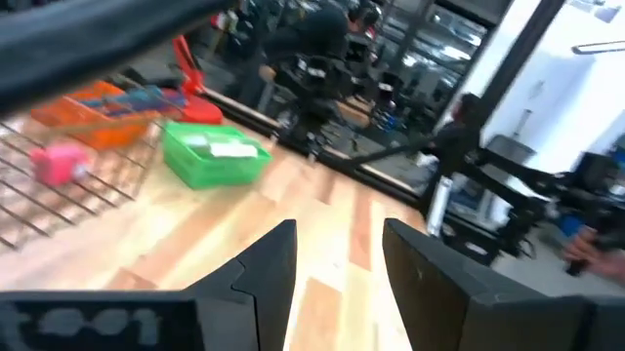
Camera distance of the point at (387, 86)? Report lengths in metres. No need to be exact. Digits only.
0.64
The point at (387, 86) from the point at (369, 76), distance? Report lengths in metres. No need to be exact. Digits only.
0.05
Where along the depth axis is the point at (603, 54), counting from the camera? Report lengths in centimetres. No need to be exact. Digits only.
286
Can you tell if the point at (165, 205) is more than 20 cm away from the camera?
yes
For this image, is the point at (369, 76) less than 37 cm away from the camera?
no
